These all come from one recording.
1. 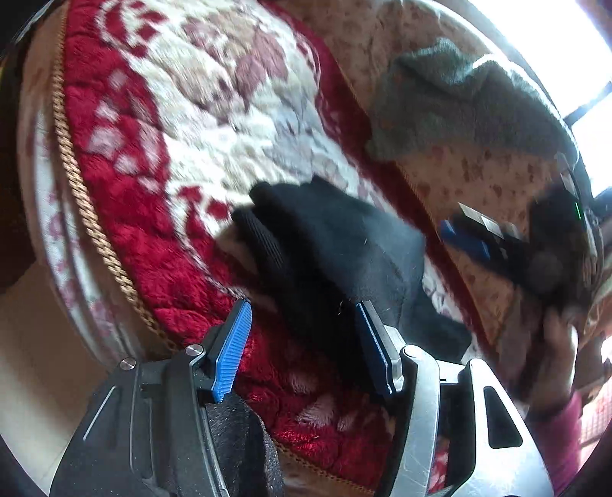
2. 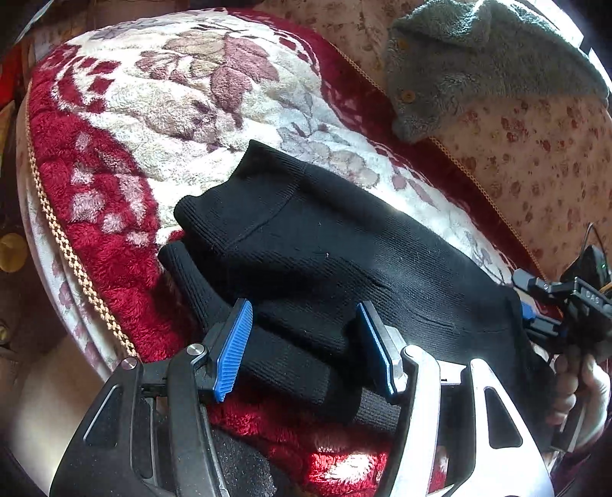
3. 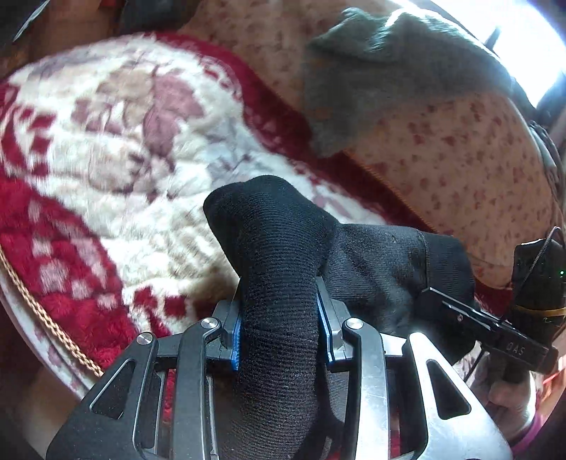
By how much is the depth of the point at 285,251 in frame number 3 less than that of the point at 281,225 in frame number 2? 3.9 centimetres
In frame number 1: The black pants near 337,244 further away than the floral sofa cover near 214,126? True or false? False
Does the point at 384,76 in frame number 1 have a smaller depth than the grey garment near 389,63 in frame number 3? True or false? False
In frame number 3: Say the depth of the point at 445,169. Around 39.7 centimetres
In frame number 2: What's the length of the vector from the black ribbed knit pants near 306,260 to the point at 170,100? Around 19.5 centimetres
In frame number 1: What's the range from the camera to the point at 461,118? Around 36.4 centimetres
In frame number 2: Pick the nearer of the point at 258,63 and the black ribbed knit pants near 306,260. The black ribbed knit pants near 306,260
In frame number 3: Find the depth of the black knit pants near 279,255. Around 9.9 centimetres
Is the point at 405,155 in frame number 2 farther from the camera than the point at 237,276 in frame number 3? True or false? True
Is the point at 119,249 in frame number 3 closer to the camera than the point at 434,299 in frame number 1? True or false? True
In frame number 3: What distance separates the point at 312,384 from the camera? Around 6.9 centimetres
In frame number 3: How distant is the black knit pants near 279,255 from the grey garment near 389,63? Around 48.8 centimetres
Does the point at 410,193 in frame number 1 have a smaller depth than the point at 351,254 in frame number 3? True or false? False
